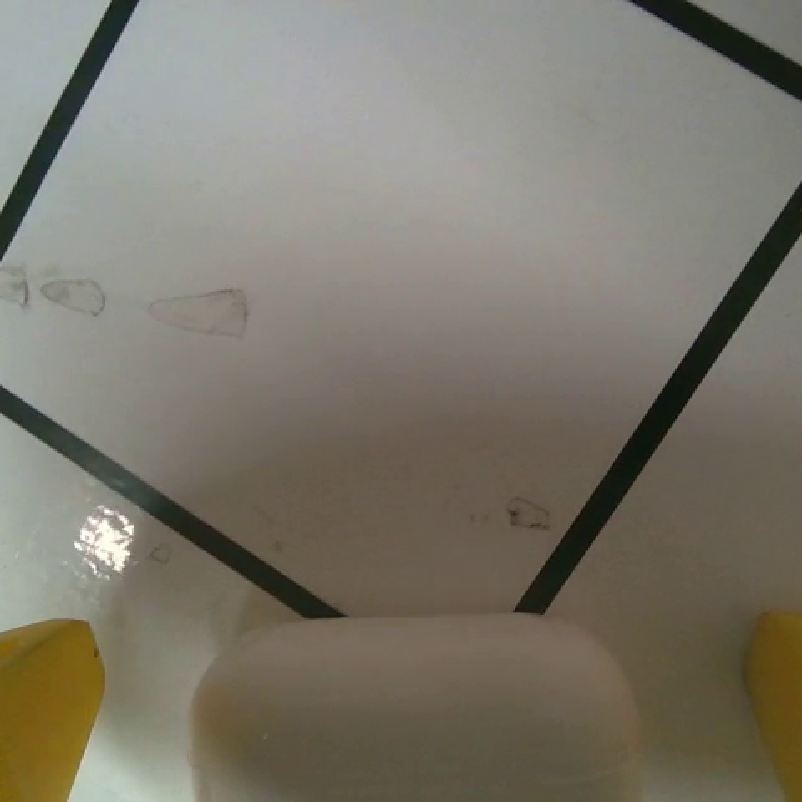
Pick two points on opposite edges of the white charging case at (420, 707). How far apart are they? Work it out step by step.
Actual size ≈ 6.3 cm
Endpoints: (192, 707), (634, 707)
Size in the image = 634 − 192 = 442 px
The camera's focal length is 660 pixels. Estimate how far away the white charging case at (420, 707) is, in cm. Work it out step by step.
Depth = focal length × actual size / size in the image = 660 × 6.3 / 442 = 9.4 cm
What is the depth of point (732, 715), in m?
0.095
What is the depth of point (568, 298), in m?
0.094
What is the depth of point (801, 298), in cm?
9.0
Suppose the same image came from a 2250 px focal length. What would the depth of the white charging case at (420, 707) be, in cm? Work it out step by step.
Depth = focal length × actual size / size in the image = 2250 × 6.3 / 442 = 32.1 cm
